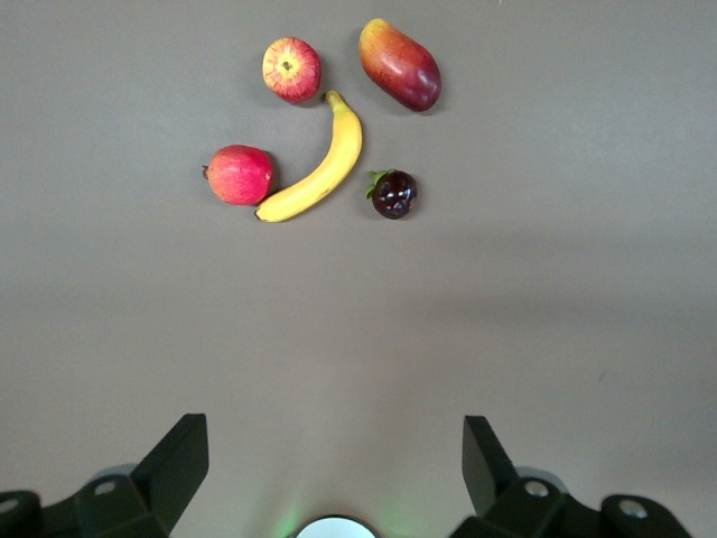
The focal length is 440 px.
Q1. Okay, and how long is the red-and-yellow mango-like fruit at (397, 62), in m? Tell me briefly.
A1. The estimated length of the red-and-yellow mango-like fruit at (397, 62) is 0.118 metres.

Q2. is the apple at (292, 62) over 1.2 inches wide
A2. Yes

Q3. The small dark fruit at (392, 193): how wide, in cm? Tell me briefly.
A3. Edge to edge, the small dark fruit at (392, 193) spans 6.4 centimetres.

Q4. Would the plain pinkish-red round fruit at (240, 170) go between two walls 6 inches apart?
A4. Yes

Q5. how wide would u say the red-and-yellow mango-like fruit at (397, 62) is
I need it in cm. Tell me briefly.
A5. The red-and-yellow mango-like fruit at (397, 62) is approximately 6.4 centimetres in width.

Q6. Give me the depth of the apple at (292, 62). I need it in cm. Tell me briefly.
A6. Looking through the camera, the apple at (292, 62) is about 50.3 centimetres away.

